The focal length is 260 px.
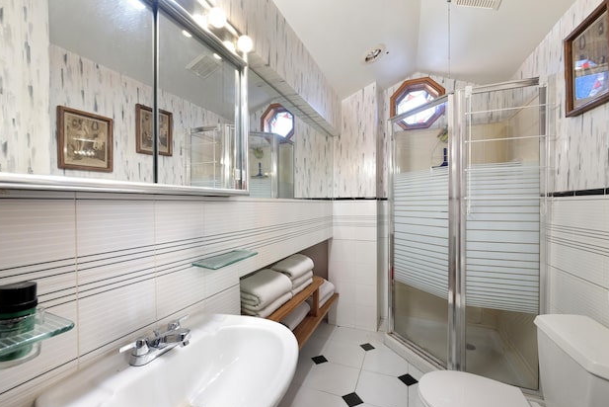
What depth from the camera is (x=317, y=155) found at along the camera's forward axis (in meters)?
2.60

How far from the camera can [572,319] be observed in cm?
117

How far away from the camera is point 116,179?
0.72m

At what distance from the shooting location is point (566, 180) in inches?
59.0

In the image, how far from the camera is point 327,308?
228 cm

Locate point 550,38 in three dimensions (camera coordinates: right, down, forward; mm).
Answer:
(1565, -1054, 1657)

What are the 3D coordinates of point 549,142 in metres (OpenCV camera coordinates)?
(1.53, -0.38, 1.63)

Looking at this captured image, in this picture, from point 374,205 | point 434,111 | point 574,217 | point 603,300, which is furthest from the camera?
point 374,205

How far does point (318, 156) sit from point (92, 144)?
2.08 meters

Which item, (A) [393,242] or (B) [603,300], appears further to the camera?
(A) [393,242]

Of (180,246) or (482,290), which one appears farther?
(482,290)

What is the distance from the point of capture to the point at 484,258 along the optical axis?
1768 mm

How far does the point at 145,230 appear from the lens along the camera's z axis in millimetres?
779

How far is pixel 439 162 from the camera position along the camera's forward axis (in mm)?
1980

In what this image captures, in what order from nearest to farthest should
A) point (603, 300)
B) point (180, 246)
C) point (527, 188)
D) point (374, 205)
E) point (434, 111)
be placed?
point (180, 246), point (603, 300), point (527, 188), point (434, 111), point (374, 205)

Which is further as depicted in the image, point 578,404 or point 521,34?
point 521,34

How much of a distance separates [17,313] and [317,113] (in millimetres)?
1936

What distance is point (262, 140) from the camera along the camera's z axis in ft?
5.84

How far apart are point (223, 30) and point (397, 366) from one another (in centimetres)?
243

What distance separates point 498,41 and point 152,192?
98.3 inches

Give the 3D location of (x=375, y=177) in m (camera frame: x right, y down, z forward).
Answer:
(0.69, -0.25, 2.50)

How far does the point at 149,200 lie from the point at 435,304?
2.18 metres

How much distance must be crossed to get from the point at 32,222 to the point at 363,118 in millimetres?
2498
